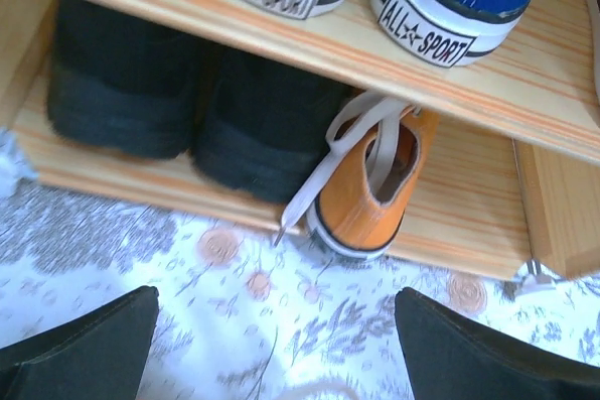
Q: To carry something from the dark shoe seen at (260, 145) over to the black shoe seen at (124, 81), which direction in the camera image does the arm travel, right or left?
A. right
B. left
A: B. left
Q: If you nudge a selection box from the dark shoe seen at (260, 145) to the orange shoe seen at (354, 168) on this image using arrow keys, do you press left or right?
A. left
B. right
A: B. right
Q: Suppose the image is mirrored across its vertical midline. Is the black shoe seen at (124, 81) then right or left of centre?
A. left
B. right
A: B. right
